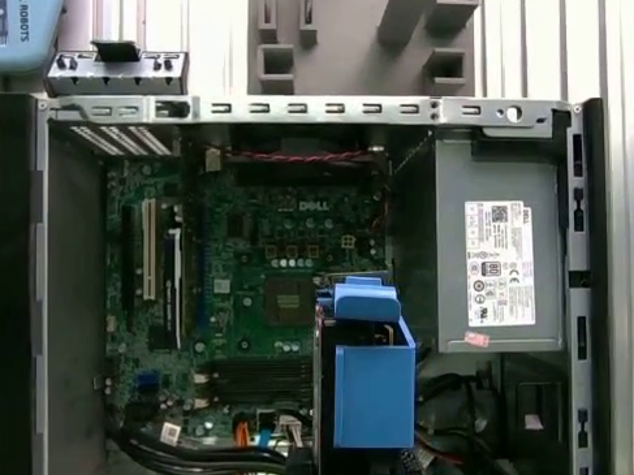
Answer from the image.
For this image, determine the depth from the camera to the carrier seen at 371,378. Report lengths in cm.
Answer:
roughly 12.6 centimetres
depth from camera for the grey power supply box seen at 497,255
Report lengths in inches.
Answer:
roughly 12.5 inches
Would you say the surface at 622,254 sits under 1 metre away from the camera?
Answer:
yes
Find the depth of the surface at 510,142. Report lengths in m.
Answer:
roughly 0.319 metres
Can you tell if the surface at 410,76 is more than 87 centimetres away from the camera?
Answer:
no
